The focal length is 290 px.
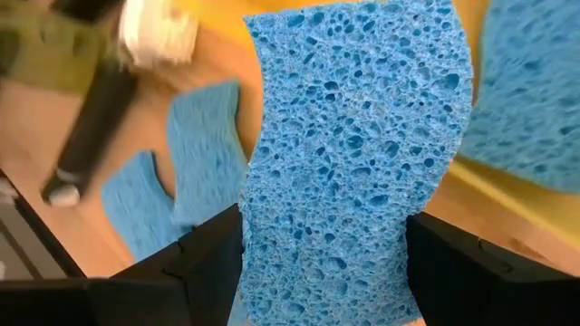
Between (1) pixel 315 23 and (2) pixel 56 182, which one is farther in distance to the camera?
(2) pixel 56 182

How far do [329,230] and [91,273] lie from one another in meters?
0.324

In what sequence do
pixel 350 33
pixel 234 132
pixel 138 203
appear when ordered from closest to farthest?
pixel 350 33
pixel 234 132
pixel 138 203

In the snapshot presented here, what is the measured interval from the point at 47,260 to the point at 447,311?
1.396ft

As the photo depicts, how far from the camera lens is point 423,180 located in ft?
0.285

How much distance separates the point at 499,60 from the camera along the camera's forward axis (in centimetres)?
14.6

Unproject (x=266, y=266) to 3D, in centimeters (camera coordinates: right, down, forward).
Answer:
(-0.8, 3.3, 9.4)

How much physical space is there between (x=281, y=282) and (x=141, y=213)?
0.662 ft

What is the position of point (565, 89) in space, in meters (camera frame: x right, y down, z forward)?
(0.127, -0.035, 0.136)

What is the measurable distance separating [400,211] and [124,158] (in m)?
0.276

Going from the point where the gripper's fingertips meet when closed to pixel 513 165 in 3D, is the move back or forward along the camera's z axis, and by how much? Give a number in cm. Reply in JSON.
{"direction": "forward", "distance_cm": 3.5}

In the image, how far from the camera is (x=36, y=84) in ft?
0.797

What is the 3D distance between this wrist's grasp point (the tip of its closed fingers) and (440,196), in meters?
0.101

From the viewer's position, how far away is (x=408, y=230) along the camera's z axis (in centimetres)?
9.0

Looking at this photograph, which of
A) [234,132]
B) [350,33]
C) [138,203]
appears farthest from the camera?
[138,203]

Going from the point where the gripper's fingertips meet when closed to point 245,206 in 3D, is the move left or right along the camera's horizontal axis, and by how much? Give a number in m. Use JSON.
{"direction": "left", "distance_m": 0.026}

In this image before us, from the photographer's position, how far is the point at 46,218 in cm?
33.8

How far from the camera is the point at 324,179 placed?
0.294 ft

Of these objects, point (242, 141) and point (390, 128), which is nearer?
point (390, 128)

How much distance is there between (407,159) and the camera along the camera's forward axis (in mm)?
87

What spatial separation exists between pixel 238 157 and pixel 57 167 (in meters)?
0.199

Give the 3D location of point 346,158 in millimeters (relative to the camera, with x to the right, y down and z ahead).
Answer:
(16, -2, 88)

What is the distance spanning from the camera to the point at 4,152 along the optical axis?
37.2 centimetres

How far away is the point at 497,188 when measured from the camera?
16.1 cm

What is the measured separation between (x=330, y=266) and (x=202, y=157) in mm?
154

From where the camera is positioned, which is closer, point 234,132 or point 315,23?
point 315,23

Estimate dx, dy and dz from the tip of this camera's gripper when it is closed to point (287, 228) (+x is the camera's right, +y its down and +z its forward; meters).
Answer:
(-0.012, 0.002, -0.017)
